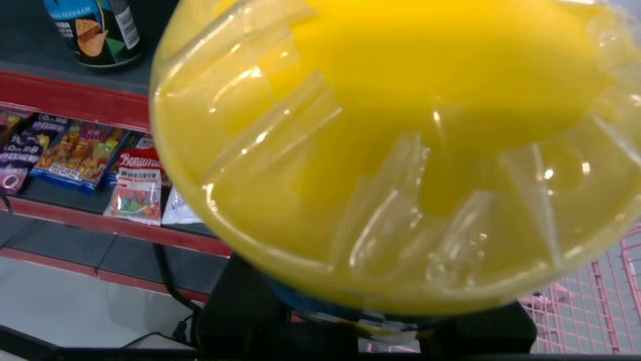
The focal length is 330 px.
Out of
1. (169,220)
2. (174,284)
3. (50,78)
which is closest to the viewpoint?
(50,78)

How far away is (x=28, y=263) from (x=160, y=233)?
813 mm

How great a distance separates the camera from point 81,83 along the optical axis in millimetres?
333

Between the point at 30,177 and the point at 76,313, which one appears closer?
the point at 30,177

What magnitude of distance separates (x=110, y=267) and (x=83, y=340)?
0.250 meters

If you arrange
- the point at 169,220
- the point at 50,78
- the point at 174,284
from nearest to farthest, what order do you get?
the point at 50,78 < the point at 169,220 < the point at 174,284

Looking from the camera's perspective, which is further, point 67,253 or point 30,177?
point 67,253

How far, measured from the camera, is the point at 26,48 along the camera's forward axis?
362 mm

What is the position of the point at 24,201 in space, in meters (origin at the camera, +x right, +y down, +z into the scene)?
(-0.645, 0.042, 0.720)

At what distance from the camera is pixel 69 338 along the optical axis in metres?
1.054

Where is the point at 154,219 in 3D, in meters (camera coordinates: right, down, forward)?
(-0.351, 0.080, 0.698)

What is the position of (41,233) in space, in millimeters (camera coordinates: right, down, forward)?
(-924, 170, 1094)

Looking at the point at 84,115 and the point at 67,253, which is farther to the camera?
the point at 67,253

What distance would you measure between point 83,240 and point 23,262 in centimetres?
26.7

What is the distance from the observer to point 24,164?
751 mm

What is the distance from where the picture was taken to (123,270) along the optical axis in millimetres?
1043

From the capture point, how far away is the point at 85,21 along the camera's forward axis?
0.294 metres

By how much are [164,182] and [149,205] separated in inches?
2.26

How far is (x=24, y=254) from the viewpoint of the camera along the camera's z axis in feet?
3.511

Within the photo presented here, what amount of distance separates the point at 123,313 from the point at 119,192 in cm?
58.8

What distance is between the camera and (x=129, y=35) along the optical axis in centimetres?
31.8

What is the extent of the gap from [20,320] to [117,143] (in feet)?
2.591

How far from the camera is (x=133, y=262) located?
3.456 feet
